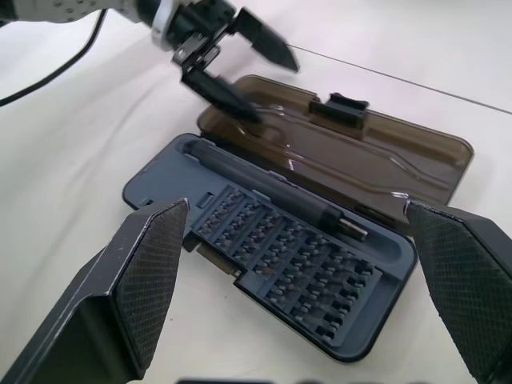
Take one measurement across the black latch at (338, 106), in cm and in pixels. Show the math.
True size ~ 2.0 cm
Opposite edges: (334, 120), (342, 96)
Size in the image = sqrt((342 - 334)**2 + (120 - 96)**2) = 25 px
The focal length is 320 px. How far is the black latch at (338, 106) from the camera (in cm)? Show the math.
Depth = focal length * true size / size in the image = 320 * 2.0 / 25 = 25.6 cm
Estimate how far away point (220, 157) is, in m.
0.241
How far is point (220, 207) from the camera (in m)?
0.221
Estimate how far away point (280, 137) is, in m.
0.267
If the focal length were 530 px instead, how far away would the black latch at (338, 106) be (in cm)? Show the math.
Depth = focal length * true size / size in the image = 530 * 2.0 / 25 = 42.4 cm
